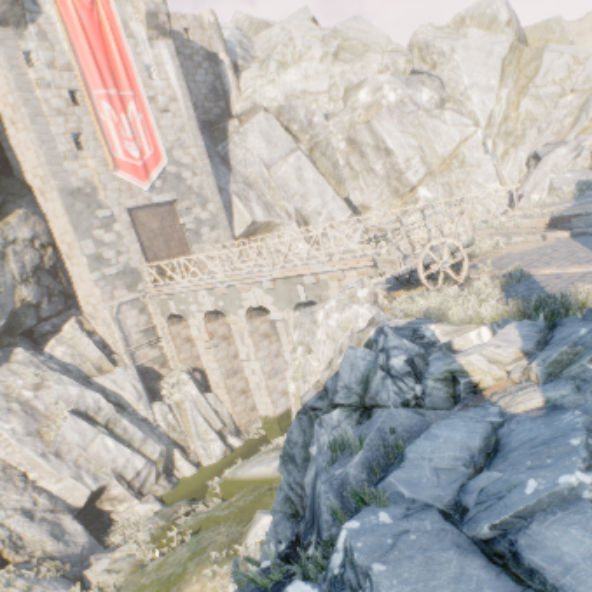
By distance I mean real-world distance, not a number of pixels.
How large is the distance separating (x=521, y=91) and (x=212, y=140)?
20312 millimetres

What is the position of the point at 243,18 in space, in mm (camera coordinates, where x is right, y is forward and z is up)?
(-3606, 49898, 21665)

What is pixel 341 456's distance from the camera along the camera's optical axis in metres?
5.53

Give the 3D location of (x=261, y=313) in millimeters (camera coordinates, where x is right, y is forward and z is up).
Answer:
(-1480, 27031, -966)

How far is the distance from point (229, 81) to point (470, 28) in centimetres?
1633

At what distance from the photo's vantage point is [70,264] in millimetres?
29460

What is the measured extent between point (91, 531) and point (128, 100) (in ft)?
67.6

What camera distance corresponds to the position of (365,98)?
1549 inches

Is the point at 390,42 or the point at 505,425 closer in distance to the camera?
the point at 505,425

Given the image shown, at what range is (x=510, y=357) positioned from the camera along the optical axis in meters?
6.76

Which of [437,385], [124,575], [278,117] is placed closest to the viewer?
[437,385]

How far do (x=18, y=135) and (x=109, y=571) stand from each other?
19640 mm

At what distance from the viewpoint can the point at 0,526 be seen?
840 inches

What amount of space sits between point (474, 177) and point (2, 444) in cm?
2938

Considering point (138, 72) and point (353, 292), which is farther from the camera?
point (138, 72)

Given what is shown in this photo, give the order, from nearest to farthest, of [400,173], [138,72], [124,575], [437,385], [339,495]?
[339,495], [437,385], [124,575], [138,72], [400,173]

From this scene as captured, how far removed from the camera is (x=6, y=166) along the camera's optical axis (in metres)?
29.7

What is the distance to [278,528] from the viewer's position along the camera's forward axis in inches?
364

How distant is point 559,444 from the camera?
4.03 metres

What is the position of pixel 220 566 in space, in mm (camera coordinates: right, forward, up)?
(-2216, 16157, -8089)

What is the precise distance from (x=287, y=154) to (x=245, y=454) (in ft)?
66.1

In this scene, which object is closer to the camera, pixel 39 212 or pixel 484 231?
pixel 484 231

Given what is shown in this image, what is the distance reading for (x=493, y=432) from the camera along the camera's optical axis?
4949mm
